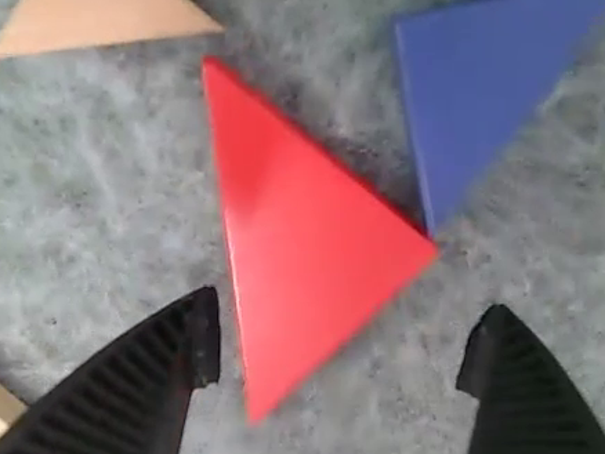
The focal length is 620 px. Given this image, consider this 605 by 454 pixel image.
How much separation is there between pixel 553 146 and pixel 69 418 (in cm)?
11.3

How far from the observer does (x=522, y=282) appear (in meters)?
0.156

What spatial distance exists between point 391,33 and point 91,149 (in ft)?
0.235

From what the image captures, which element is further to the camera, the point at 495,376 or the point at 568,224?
the point at 568,224

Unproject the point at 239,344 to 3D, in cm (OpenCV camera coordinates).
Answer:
(-1.7, 3.1, 16.4)

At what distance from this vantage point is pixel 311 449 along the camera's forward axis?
178 mm

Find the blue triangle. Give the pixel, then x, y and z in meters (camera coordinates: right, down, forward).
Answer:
(489, 86), at (0.037, -0.028, 0.127)

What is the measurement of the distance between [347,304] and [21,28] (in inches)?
3.57

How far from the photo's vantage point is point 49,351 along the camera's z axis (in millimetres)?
165

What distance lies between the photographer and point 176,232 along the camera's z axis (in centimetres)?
15.0

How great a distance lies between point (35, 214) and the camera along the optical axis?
0.486 ft

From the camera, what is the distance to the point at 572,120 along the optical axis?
140mm

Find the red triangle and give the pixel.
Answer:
(297,225)

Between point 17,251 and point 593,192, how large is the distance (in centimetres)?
13.8

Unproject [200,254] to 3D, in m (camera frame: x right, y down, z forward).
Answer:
(-0.025, 0.007, 0.153)

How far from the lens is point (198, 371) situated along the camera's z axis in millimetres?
117

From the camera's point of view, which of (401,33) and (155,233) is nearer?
(401,33)

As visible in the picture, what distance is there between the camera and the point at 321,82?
0.135 m
